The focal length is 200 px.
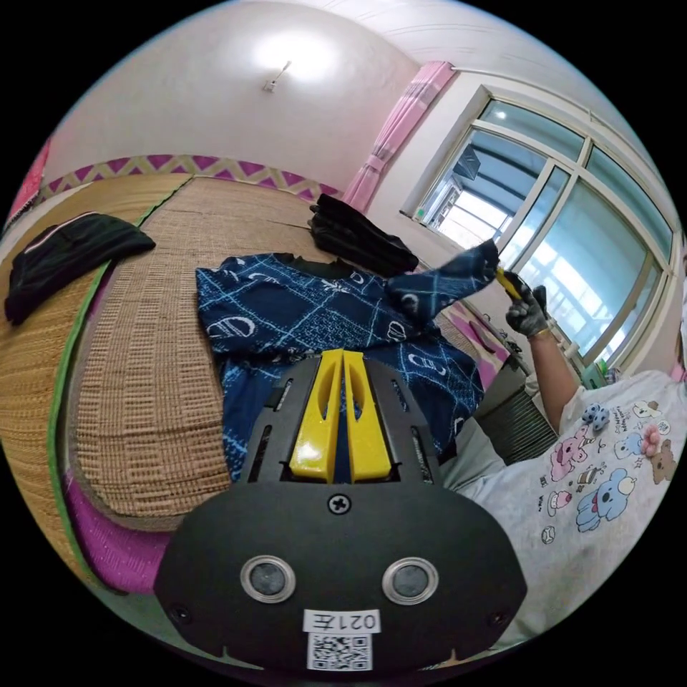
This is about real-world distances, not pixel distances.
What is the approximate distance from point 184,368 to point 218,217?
720 mm

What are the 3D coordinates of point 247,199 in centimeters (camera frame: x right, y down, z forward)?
(-61.1, -93.7, 94.6)

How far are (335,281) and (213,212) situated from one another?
64.4 centimetres

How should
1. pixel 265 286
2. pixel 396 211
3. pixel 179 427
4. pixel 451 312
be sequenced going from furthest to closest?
1. pixel 396 211
2. pixel 451 312
3. pixel 265 286
4. pixel 179 427

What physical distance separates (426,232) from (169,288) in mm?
1954

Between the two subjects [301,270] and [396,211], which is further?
[396,211]

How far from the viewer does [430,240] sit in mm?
1571

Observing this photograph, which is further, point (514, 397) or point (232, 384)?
point (514, 397)

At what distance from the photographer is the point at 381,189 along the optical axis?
1.84 m

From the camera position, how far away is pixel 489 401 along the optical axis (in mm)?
1354

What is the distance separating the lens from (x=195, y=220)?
0.50 metres

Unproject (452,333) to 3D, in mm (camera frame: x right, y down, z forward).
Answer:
(442, -74, 763)

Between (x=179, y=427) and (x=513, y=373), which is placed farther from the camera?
(x=513, y=373)

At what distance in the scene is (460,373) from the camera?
51.4 cm

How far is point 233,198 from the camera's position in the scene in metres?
0.86

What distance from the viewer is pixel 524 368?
43.86 inches

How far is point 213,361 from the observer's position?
251 mm

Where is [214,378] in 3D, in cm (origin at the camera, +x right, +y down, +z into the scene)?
(-17.8, 3.7, 23.7)

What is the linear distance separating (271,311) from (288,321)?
0.04 m

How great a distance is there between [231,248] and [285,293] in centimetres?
25.1

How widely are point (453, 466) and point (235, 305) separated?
27.67 inches

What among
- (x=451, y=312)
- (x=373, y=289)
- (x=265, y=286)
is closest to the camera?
(x=265, y=286)

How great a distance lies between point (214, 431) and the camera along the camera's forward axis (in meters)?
0.19
